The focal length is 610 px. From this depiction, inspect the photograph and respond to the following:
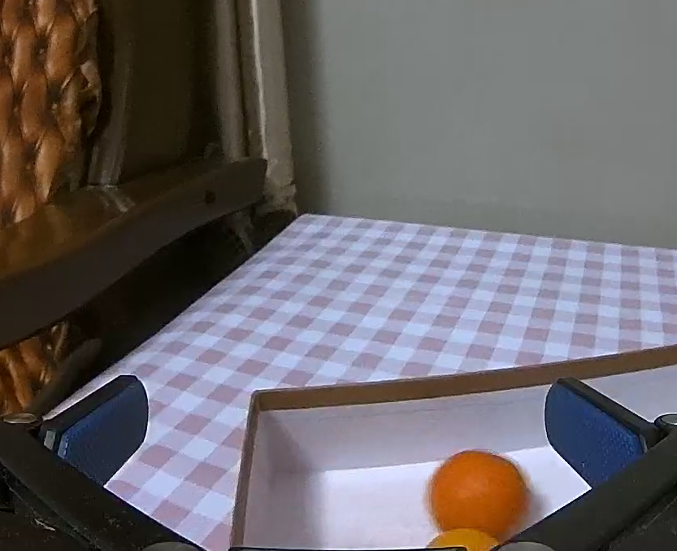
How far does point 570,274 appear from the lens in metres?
0.44

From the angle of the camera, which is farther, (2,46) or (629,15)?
(2,46)

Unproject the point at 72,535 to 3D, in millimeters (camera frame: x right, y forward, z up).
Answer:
(-34, 69, -34)

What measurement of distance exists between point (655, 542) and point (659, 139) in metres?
0.50

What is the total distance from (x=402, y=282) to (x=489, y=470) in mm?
246

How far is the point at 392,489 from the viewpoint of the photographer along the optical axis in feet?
0.82

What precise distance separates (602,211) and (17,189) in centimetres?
53.0

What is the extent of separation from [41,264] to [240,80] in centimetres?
30.7

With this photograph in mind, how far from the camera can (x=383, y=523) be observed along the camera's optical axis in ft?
0.76

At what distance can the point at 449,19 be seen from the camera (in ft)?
1.68

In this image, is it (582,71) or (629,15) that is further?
(582,71)

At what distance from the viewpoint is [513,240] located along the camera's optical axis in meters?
0.50

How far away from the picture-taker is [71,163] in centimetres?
46.8

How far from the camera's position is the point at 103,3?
0.45 metres

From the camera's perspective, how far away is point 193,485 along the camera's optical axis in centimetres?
26.0

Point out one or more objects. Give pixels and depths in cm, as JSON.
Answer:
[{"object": "orange", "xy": [479, 491], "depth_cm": 20.5}, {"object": "white tray", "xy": [390, 390], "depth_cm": 24.9}]

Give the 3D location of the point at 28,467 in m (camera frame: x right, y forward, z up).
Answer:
(-0.046, 0.080, -0.029)

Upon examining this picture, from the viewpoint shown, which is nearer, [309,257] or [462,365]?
[462,365]
